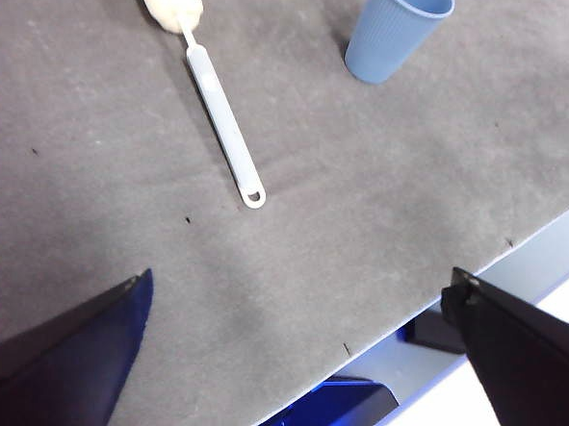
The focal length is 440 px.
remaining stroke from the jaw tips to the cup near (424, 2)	390 millimetres
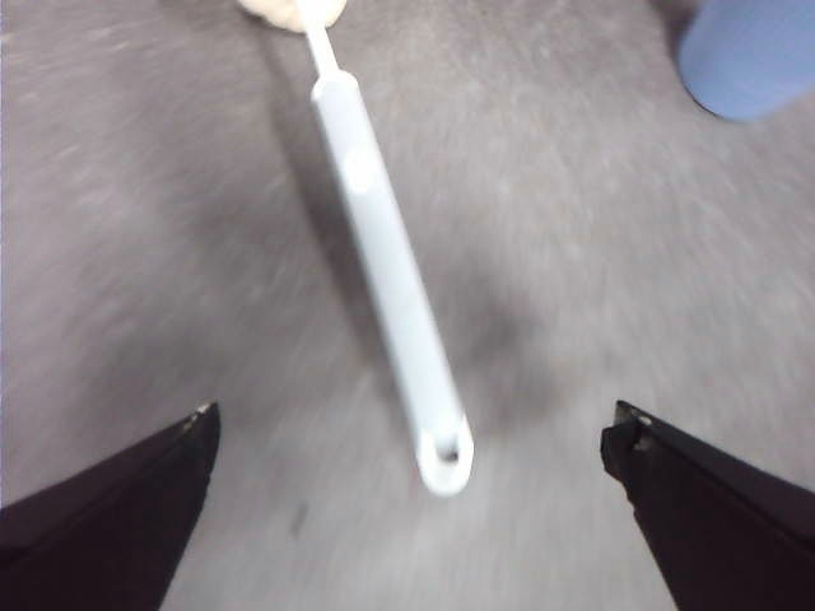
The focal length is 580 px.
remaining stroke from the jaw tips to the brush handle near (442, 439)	73 millimetres
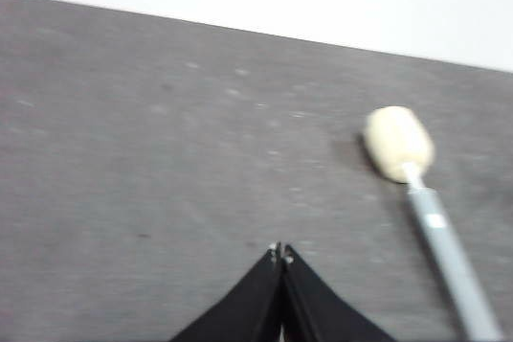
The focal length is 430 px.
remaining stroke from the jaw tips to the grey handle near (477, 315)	112 millimetres
